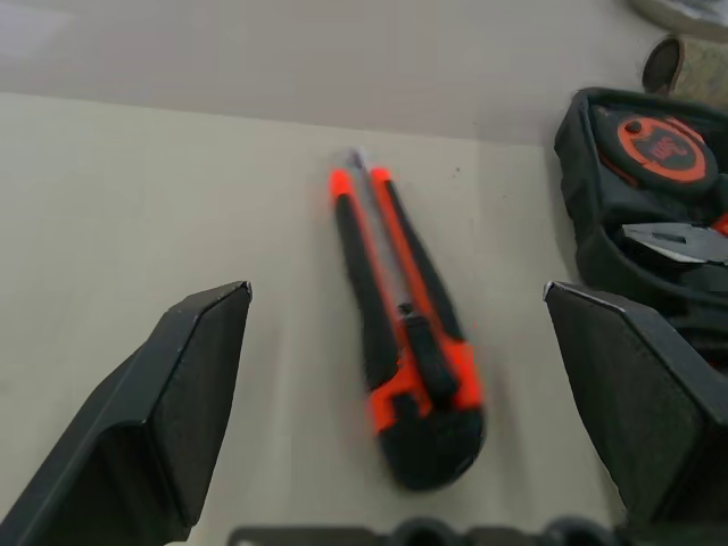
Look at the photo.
Q: Give the pixel coordinates of a knife. Format: JSON
A: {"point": [406, 381]}
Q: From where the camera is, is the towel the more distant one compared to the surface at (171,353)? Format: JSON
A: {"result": null}
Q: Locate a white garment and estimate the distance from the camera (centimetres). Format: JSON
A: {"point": null, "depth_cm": null}
